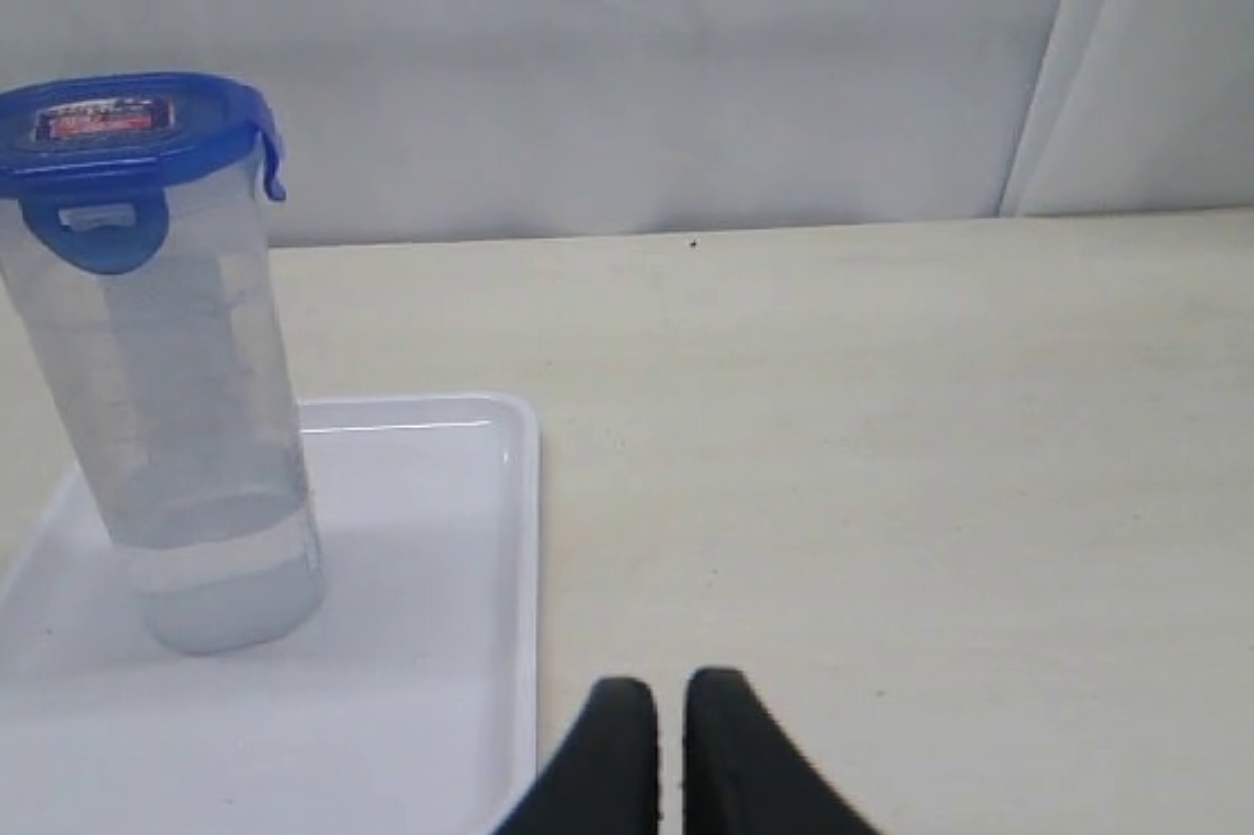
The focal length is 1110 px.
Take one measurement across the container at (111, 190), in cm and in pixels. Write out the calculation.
Real size ≈ 17.8 cm
Edge pixels: (95, 80), (149, 628)
Size in pixels = √((149 − 95)² + (628 − 80)²) = 551 px
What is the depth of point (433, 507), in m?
0.458
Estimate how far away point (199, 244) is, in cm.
30.3
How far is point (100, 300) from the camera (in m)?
0.303
